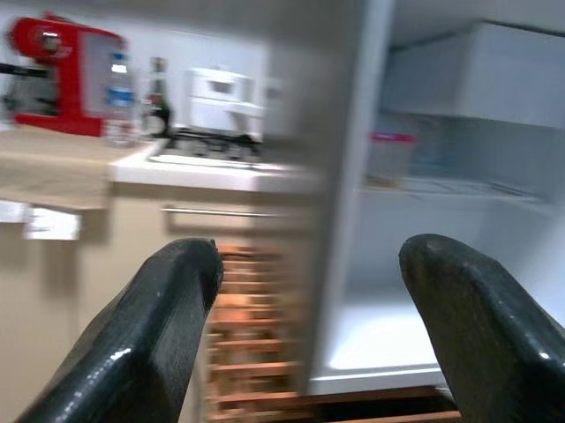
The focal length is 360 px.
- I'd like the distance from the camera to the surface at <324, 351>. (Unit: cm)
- Around 41.9 centimetres.
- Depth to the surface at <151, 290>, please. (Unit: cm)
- The depth is 6.8 centimetres.
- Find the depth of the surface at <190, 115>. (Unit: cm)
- Around 100.3 centimetres.
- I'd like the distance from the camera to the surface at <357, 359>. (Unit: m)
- The surface at <357, 359> sits about 0.454 metres away.
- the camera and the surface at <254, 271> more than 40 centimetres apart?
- yes
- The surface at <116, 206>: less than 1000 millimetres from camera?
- yes
